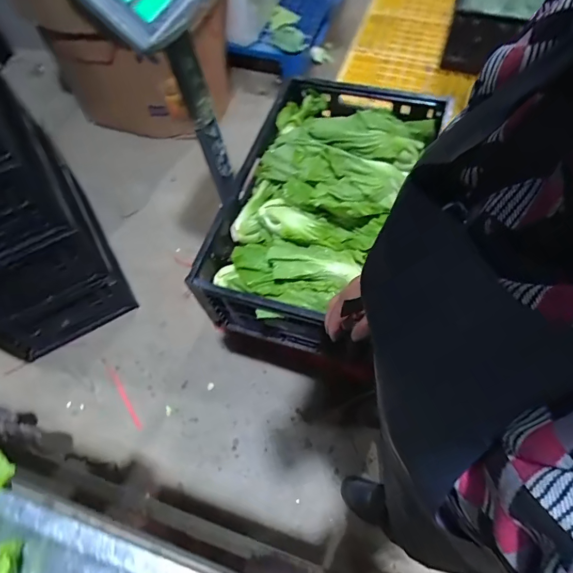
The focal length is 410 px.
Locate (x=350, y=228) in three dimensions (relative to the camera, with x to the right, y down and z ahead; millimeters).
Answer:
(129, -117, 836)

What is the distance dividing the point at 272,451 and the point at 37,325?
2.430ft

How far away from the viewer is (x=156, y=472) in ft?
3.747

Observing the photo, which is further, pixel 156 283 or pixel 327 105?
pixel 156 283

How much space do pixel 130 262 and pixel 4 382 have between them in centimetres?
50.1

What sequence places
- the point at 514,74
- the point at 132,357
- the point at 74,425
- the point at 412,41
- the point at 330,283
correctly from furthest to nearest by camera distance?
the point at 412,41, the point at 132,357, the point at 74,425, the point at 330,283, the point at 514,74

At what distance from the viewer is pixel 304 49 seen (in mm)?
1924

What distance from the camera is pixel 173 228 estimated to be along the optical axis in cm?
144.6

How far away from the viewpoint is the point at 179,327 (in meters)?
1.395

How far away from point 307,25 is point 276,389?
1692 millimetres

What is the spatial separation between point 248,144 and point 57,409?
1.359 meters

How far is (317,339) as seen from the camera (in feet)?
2.726

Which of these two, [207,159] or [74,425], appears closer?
[207,159]

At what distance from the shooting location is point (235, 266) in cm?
79.3

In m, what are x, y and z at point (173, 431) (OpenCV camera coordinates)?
(-0.325, 0.419, 1.188)

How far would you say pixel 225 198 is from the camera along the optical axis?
88.4 cm

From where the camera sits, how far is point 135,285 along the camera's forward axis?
52.44 inches

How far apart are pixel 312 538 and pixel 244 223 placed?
0.825 metres

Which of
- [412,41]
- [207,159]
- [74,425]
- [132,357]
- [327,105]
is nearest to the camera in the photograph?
[207,159]

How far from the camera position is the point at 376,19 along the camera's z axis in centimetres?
186.1

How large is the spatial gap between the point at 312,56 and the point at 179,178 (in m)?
0.915

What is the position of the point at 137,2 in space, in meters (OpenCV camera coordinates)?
(-0.223, -0.425, 0.616)

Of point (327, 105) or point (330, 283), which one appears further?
point (327, 105)
